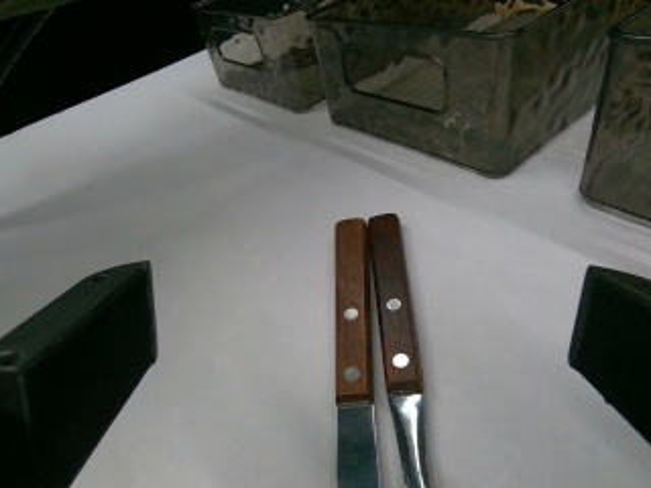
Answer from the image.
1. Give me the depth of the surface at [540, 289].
181 millimetres.
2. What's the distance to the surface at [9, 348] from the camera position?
59 millimetres.
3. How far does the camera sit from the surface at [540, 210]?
215 millimetres.
